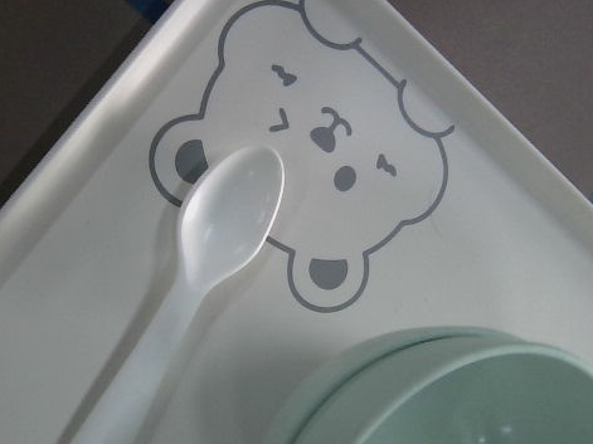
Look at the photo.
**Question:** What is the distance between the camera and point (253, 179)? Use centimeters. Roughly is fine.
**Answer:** Depth: 21 cm.

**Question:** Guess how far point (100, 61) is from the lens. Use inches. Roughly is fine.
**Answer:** It's 8 in away.

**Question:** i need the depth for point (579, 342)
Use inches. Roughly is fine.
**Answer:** Approximately 11 in.

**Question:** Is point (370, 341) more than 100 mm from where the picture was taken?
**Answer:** yes

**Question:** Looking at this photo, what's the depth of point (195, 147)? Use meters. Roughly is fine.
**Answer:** That's 0.22 m.

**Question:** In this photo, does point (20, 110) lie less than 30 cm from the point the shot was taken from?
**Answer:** yes

